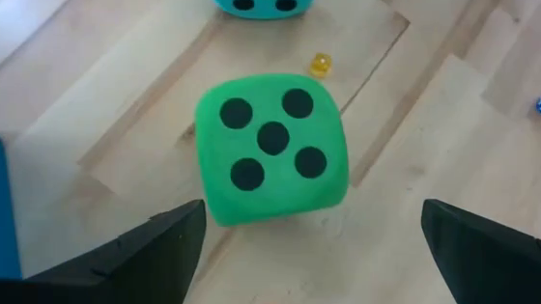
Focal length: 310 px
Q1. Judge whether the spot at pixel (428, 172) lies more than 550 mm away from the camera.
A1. no

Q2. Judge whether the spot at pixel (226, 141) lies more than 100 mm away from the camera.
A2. yes

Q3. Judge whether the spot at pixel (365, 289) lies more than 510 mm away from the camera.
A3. no

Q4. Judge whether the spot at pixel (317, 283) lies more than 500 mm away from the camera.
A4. no

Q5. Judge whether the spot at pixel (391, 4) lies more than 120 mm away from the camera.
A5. yes

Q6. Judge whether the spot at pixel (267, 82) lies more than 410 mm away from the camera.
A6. no

